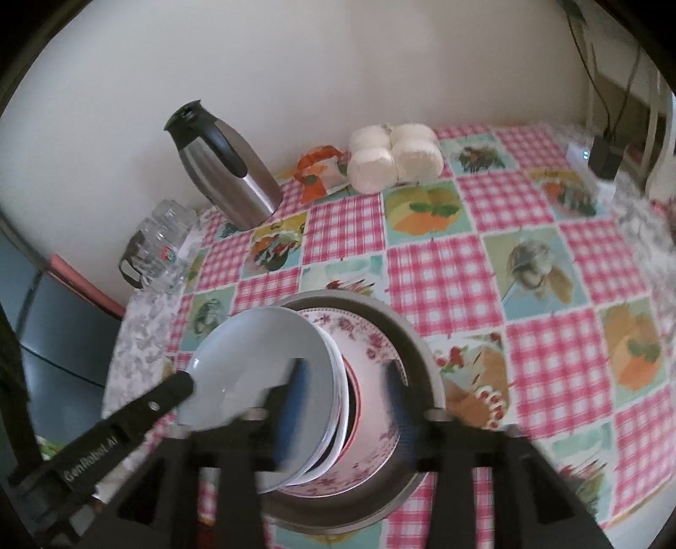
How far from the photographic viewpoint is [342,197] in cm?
41.6

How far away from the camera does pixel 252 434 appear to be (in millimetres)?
71

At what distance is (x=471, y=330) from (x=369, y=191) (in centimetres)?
26.1

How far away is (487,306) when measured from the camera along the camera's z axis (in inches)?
9.72

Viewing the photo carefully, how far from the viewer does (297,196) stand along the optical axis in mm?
471

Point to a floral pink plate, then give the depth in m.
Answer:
[372, 351], 0.235 m

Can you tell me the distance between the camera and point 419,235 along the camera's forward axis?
0.32m

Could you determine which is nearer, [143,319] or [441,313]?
[441,313]

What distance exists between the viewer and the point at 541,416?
0.17 m

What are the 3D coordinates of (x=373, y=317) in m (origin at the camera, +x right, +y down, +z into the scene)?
(0.028, 0.018, 0.237)

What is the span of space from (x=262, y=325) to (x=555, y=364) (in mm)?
271

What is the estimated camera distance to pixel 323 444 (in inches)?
4.05

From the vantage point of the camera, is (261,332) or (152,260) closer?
(261,332)

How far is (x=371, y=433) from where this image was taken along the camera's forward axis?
7.93 inches

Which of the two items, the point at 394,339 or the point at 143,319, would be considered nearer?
the point at 394,339

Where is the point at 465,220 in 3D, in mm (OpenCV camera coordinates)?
(161, -101, 304)

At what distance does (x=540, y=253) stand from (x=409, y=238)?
0.17 meters

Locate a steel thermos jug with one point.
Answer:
(224, 169)

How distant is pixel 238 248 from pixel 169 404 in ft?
1.28

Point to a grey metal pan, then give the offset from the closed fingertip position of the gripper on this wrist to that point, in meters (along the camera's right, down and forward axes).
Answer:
(423, 351), offset (0.064, 0.008, 0.073)
